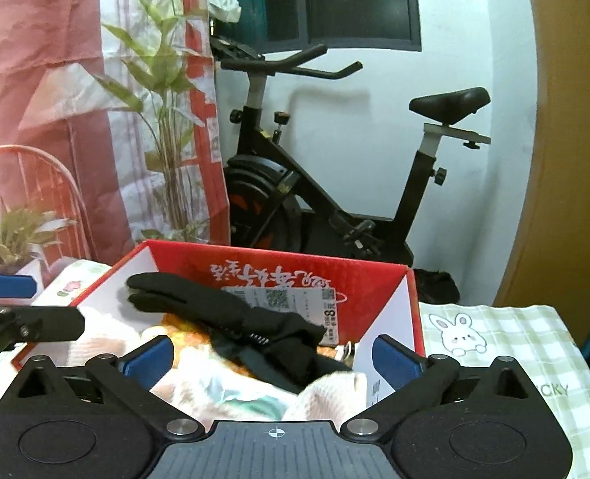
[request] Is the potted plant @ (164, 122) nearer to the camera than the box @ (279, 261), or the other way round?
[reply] The box
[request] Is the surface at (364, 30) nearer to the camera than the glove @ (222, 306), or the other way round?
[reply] The glove @ (222, 306)
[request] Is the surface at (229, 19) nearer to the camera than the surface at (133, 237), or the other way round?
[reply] The surface at (133, 237)
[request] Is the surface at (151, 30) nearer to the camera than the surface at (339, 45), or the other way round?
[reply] The surface at (151, 30)
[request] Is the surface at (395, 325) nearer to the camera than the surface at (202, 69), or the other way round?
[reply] The surface at (395, 325)
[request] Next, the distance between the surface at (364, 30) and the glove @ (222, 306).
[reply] 1283 millimeters
